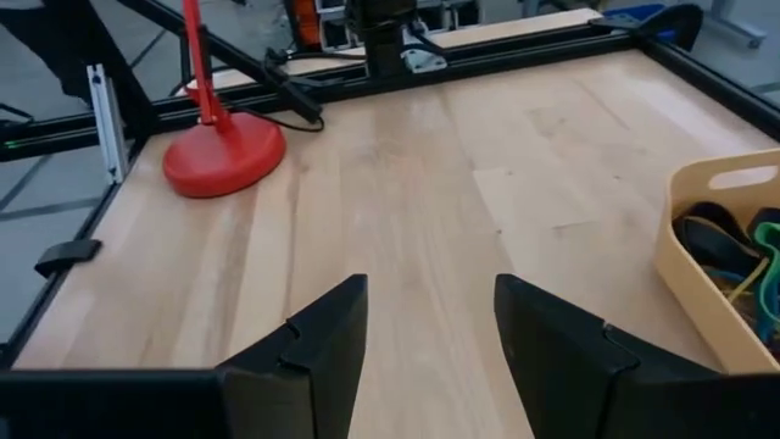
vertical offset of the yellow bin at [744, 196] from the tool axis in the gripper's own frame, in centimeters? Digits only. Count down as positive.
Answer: 2.7
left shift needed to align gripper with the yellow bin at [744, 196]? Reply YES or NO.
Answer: NO.
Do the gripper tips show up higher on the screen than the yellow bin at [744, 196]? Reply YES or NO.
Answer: NO.
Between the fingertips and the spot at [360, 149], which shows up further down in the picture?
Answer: The fingertips.
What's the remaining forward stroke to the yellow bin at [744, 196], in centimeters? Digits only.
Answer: 18.0
